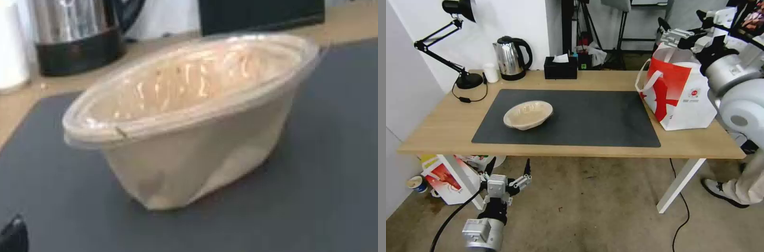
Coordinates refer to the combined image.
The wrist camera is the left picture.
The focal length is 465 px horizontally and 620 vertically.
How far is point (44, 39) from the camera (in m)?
0.75
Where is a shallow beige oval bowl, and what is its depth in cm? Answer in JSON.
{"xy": [191, 110], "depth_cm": 29.3}
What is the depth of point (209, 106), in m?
0.30
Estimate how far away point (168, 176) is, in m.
0.33
